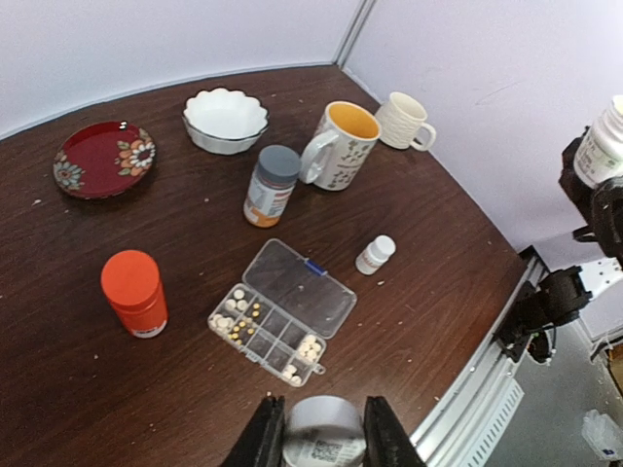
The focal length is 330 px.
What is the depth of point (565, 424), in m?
0.435
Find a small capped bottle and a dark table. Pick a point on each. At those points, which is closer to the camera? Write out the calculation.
Small capped bottle: at (376, 254), depth ≈ 42.9 cm
Dark table: at (438, 233), depth ≈ 56.8 cm
Comparison: 42.9 < 56.8
Closer to the camera: small capped bottle
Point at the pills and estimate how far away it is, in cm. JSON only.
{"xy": [310, 348], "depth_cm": 37.1}
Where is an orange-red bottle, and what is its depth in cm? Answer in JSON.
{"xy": [132, 293], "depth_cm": 23.6}
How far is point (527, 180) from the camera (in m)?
0.622
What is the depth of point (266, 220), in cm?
42.7
